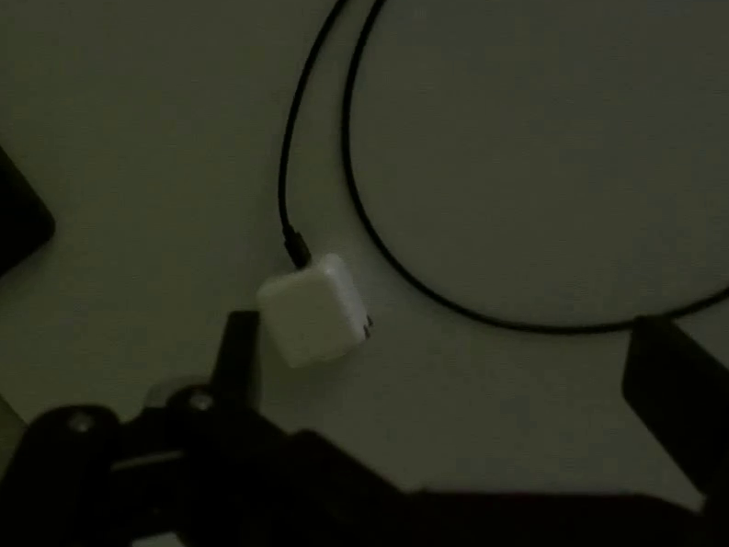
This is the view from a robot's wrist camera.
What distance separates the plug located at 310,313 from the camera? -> approximately 12.5 inches
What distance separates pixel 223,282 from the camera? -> approximately 14.2 inches
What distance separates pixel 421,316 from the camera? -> approximately 13.7 inches
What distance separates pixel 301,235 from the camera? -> approximately 13.5 inches
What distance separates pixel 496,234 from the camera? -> approximately 12.9 inches
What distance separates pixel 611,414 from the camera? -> approximately 13.8 inches
